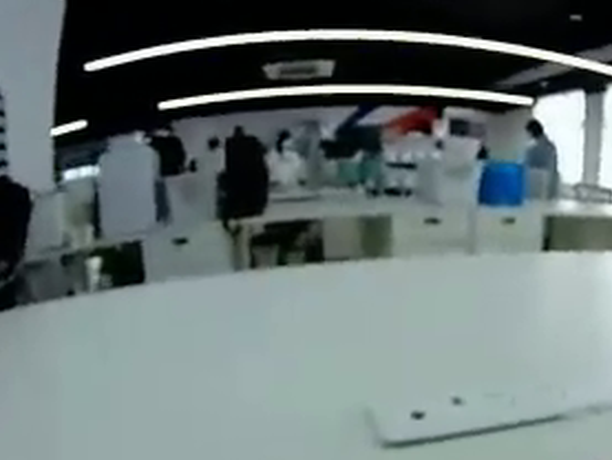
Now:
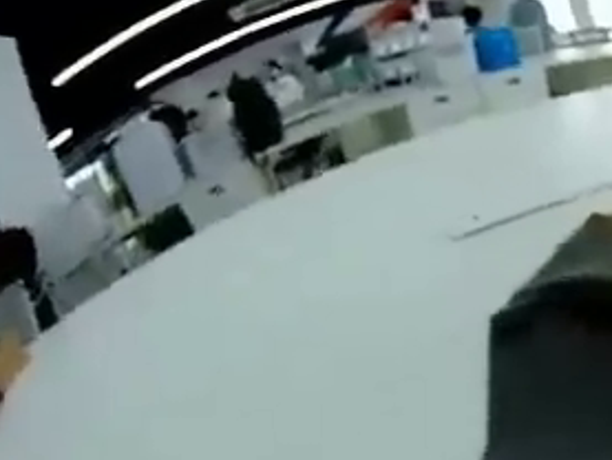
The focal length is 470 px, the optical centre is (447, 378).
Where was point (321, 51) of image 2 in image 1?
[336, 139]
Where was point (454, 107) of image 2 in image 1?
[442, 232]
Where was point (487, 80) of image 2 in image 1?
[483, 213]
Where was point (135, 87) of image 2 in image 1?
[158, 107]
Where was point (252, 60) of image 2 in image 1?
[269, 125]
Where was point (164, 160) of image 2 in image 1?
[143, 190]
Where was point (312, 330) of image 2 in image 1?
out of view
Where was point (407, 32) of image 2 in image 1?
[422, 144]
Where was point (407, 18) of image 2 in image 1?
[426, 131]
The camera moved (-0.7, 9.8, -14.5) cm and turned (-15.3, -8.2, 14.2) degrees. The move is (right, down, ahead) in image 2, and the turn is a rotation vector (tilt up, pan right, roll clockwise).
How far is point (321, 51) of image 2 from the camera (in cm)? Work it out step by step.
In image 1: (336, 139)
Lens distortion: too large to triangulate
Depth by eye ≈ 462.9 cm
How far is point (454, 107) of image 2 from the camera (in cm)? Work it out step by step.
In image 1: (442, 232)
Lens distortion: too large to triangulate
Depth by eye ≈ 205.1 cm
